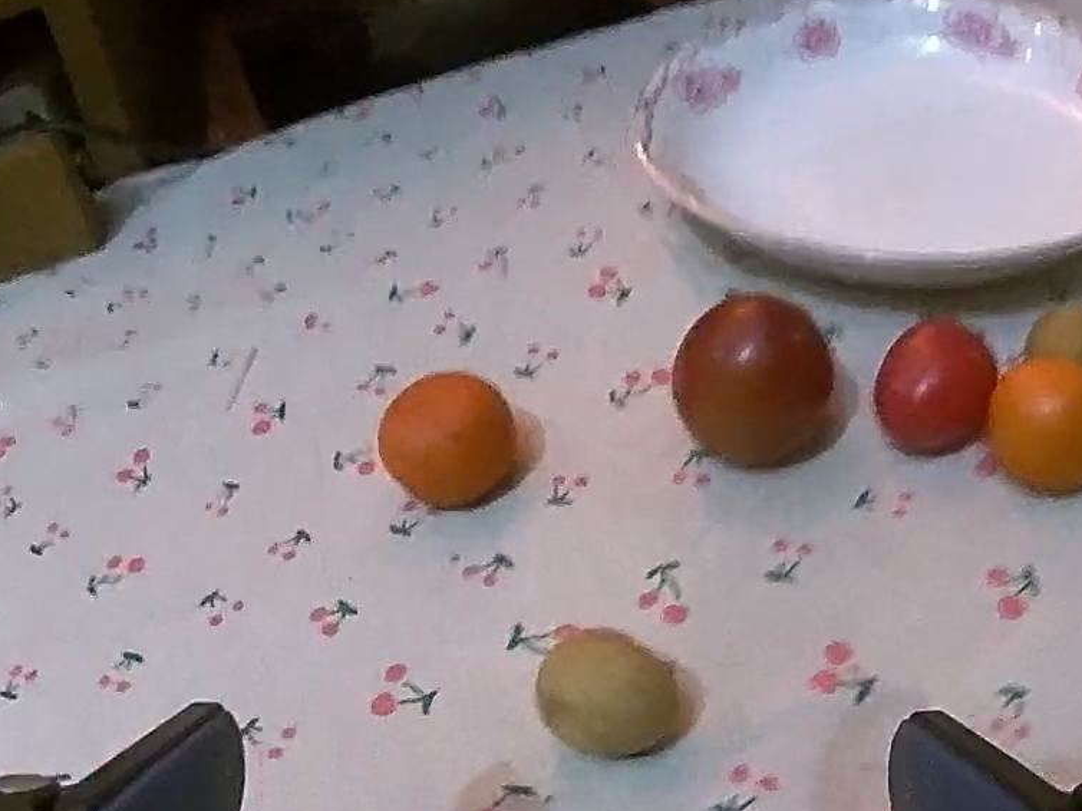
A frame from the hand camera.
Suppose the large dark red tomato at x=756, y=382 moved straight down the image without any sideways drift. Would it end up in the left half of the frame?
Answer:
No
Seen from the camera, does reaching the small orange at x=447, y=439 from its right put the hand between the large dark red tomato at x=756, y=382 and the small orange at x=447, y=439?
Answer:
Yes
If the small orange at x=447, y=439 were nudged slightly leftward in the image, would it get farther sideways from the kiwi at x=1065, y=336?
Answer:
Yes
